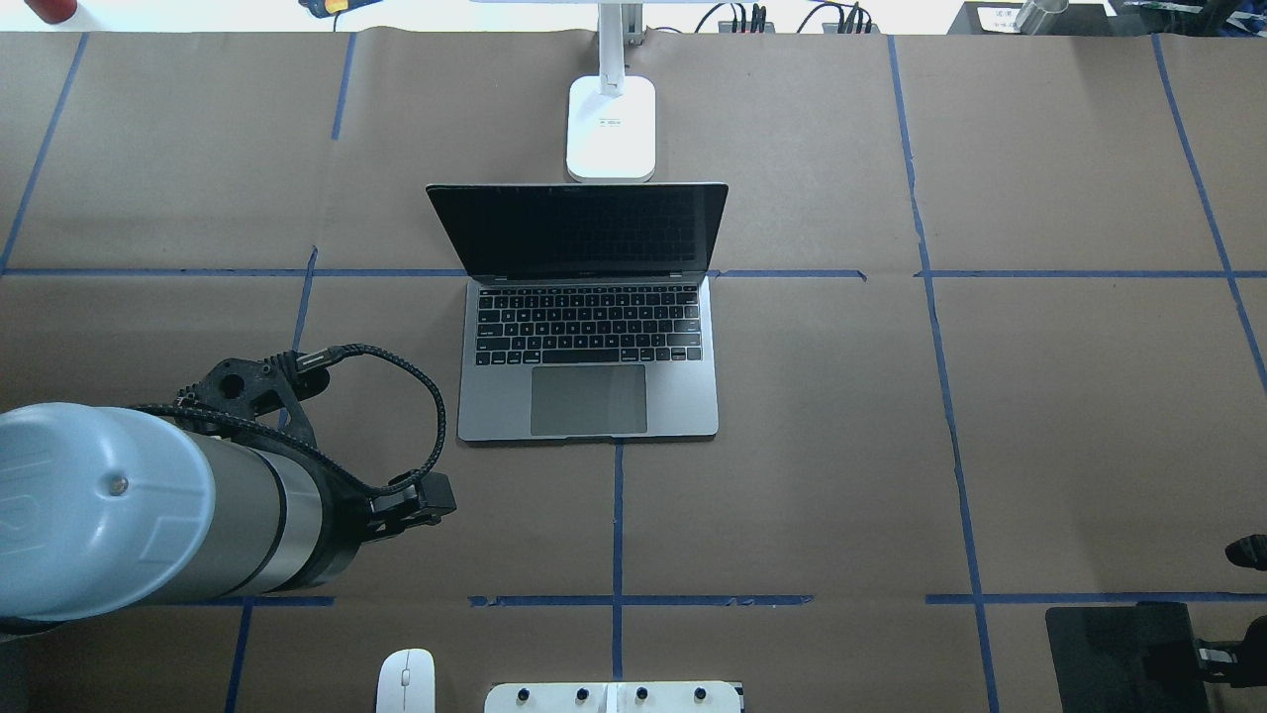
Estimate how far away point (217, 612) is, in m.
0.745
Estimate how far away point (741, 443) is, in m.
0.820
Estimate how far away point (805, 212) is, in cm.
93.4
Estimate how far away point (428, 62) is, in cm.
101.6
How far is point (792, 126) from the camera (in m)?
0.985
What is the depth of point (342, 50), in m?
1.023
